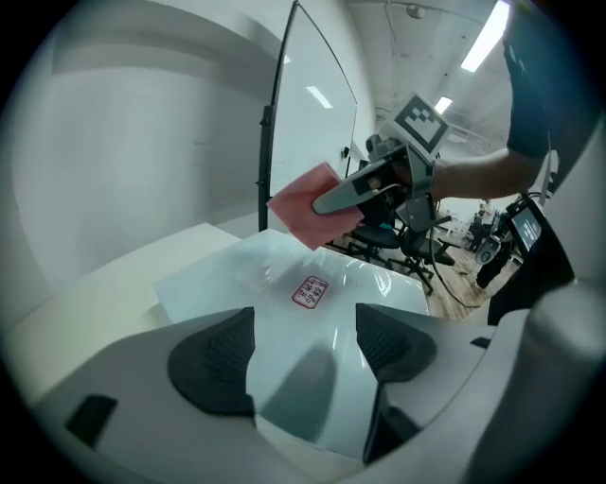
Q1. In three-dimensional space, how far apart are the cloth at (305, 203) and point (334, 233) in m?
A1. Around 0.059 m.

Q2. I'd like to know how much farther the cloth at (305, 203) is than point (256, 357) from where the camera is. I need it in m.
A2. Around 0.092 m.

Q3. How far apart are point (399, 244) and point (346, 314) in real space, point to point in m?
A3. Around 1.527 m.

